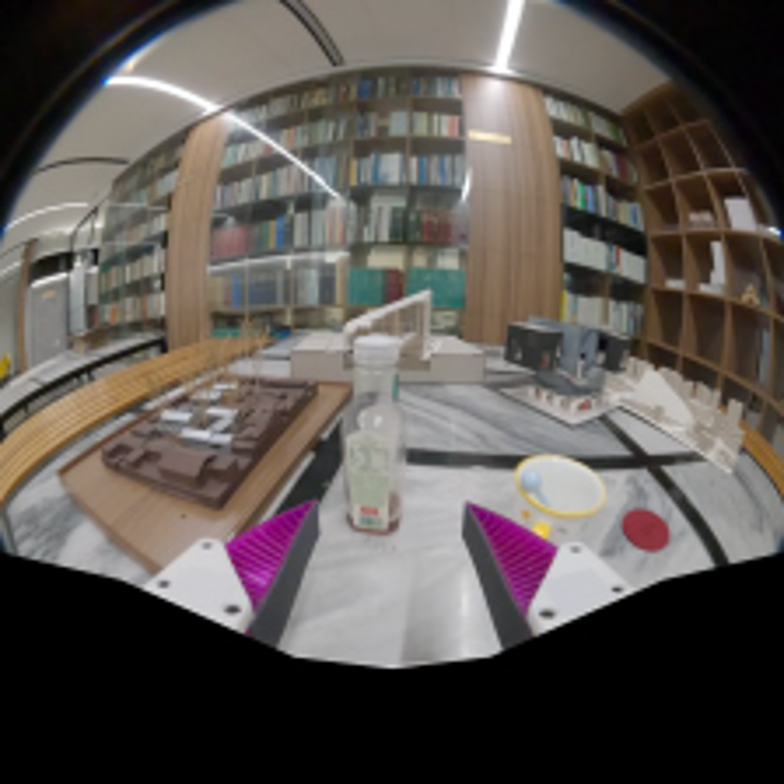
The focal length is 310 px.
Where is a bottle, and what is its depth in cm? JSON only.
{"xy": [372, 442], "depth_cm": 27.7}
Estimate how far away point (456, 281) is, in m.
2.118
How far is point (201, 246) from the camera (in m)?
2.252
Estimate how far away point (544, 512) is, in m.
0.225
